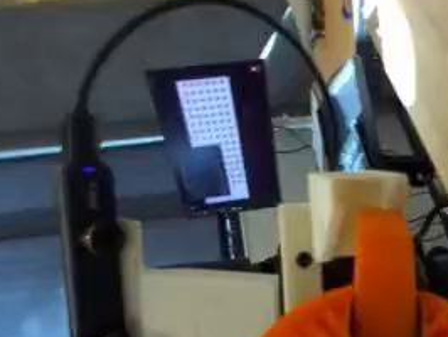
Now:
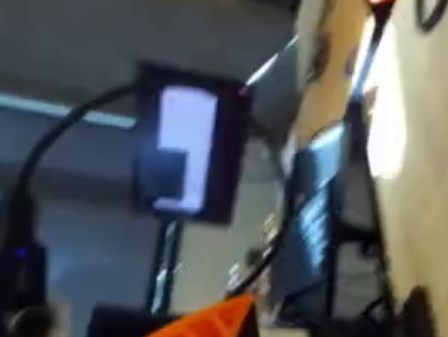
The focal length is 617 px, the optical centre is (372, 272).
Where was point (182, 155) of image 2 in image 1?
[216, 148]
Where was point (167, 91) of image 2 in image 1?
[180, 87]
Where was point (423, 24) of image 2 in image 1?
out of view
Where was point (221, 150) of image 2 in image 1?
[249, 133]
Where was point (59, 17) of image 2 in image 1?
[65, 55]
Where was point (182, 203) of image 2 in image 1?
[231, 195]
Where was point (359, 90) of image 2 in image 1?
[363, 28]
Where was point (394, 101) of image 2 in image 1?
[394, 10]
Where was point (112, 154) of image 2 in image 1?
[153, 169]
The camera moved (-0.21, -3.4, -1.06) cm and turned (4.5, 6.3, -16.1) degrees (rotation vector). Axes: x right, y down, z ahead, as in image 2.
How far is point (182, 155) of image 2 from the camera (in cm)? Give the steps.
Same point in image 1: (216, 148)
Lens distortion: small
Corrected for the turn = (216, 148) rotated by (-4.5, -6.3, 16.1) degrees = (180, 146)
Disparity in y = 146 - 155 = -9 px, too small to triangulate
Depth ≈ 190.5 cm
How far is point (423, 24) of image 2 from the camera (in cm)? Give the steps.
Same point in image 1: out of view, so can't triangulate
Depth ≈ 70.6 cm
